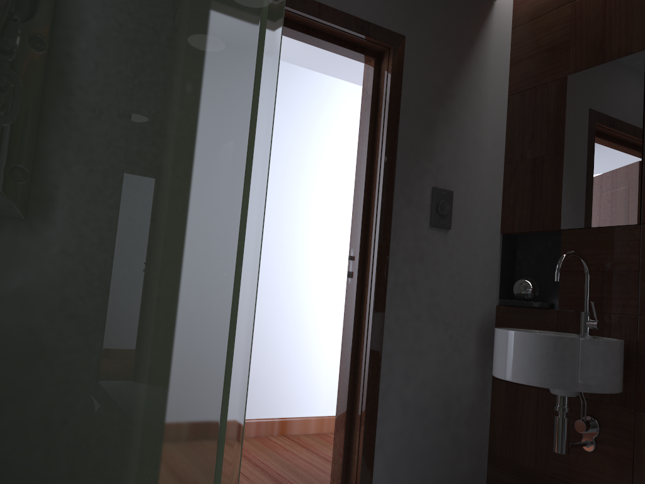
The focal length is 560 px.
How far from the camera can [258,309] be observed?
360cm

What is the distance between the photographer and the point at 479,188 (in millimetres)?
2442

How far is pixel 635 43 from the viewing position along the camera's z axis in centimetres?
205

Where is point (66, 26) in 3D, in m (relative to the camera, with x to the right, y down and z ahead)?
(-0.42, -0.36, 0.92)

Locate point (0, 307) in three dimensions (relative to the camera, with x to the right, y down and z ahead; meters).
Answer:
(-0.50, 0.10, 0.86)

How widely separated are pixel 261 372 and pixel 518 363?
2.10 metres

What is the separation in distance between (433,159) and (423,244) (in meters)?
0.35

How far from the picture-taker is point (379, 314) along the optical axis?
214cm

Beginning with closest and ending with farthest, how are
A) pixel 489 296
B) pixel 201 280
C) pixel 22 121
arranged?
pixel 22 121 → pixel 201 280 → pixel 489 296

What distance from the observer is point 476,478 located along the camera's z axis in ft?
7.76

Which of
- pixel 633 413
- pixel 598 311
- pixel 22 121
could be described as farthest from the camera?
pixel 598 311

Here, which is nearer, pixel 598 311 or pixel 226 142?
pixel 226 142

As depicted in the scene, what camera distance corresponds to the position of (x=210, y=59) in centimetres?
105

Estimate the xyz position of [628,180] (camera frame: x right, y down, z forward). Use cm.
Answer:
(110, -22, 201)

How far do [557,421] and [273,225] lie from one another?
7.24 feet

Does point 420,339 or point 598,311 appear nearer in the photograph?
point 598,311

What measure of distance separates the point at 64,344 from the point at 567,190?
1.95m

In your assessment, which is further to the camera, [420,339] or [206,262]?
[420,339]

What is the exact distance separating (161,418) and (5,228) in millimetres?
407

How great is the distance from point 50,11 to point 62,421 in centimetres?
67

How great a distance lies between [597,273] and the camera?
2071 millimetres

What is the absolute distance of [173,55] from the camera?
1.01m

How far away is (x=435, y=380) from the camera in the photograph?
2272 mm
